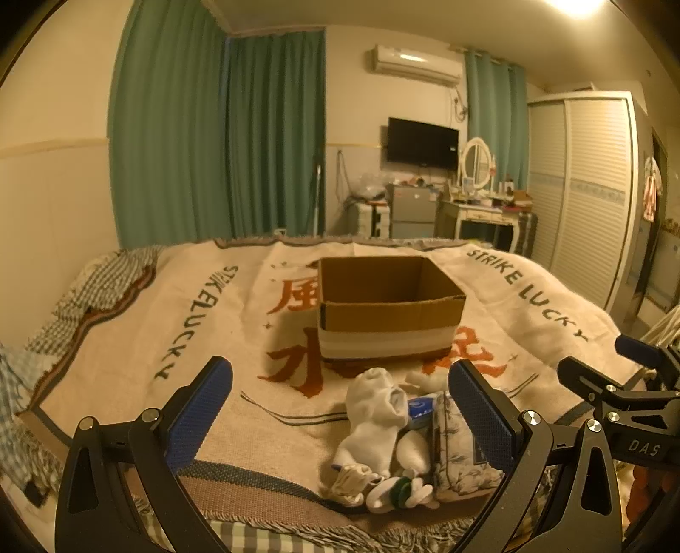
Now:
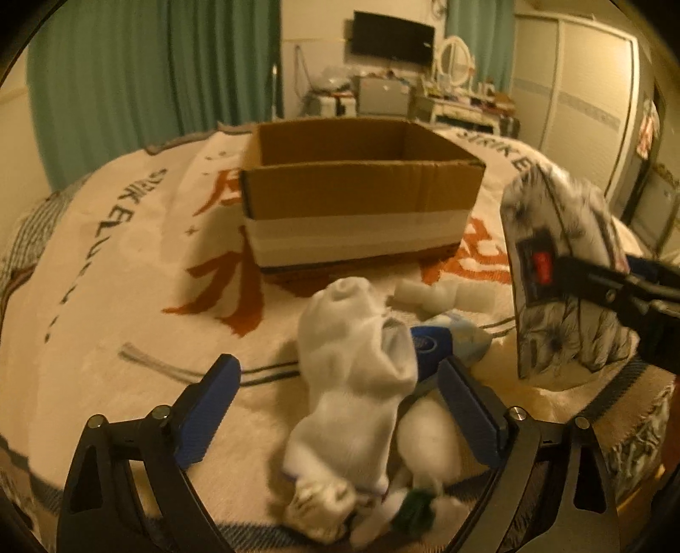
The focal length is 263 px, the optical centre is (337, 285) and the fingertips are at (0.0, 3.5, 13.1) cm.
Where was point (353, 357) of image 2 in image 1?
[375, 406]
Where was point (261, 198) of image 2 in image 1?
[331, 320]
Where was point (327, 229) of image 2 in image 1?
[365, 340]
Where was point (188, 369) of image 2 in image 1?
[276, 412]
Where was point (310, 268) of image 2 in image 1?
[354, 361]
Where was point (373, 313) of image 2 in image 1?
[387, 386]
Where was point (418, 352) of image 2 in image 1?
[410, 405]
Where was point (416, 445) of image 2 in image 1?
[405, 452]
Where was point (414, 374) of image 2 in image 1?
[405, 414]
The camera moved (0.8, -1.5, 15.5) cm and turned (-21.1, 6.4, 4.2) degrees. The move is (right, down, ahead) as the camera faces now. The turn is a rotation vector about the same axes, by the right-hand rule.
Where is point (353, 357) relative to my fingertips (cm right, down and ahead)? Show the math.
In image 1: (375, 406)
Lens distortion: too large to triangulate
Estimated depth ≈ 13.6 cm
Right of the camera = (x − centre x) × depth / focal length = (353 − 337) × 13.6 / 263 = 0.8 cm
Down from the camera = (y − centre y) × depth / focal length = (357 − 285) × 13.6 / 263 = 3.7 cm
From the fingertips = (right, down, depth) − fingertips = (0.8, 3.7, 13.6) − (0.0, 3.5, 13.1) = (0.8, 0.2, 0.5) cm
If I closed now, would that point be between the fingertips? yes
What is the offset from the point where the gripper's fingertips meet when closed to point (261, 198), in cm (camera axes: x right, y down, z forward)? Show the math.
In image 1: (331, 320)
Lens distortion: too large to triangulate
Estimated depth ≈ 17.4 cm
Right of the camera ≈ -5.4 cm
Down from the camera ≈ -6.2 cm
From the fingertips = (right, down, depth) − fingertips = (-5.4, -6.2, 17.4) − (0.0, 3.5, 13.1) = (-5.4, -9.7, 4.3) cm
If I closed now, would that point be between the fingertips? no
